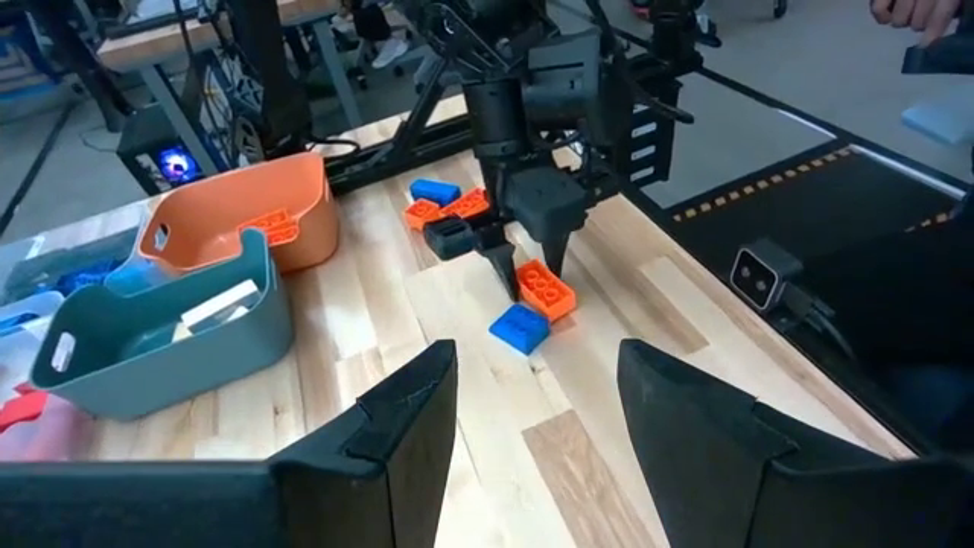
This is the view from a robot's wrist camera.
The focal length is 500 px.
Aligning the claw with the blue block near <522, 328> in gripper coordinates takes 0.02 m to the right and 0.14 m down.
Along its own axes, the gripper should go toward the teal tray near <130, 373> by 0.32 m to the left and 0.16 m down.
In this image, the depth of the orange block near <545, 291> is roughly 0.47 m.
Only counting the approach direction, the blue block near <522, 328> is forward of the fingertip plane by 0.31 m.
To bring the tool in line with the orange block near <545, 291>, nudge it right.
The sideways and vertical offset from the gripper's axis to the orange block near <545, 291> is 0.04 m to the right and 0.12 m down.
